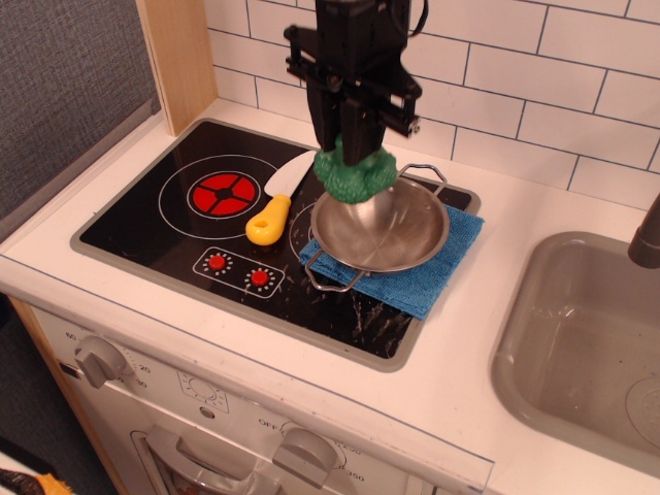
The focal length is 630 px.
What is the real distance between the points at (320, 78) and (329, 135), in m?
0.040
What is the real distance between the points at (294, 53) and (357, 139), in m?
0.071
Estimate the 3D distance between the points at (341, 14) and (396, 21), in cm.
3.8
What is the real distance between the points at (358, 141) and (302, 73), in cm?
6.0
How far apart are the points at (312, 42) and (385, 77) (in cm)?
5.7
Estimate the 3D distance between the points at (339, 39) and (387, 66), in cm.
3.1
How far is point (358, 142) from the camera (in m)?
0.368
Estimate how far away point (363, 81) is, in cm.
34.0
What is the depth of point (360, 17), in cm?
32.3
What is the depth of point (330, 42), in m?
0.341
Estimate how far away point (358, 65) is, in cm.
34.2
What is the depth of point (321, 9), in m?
0.332
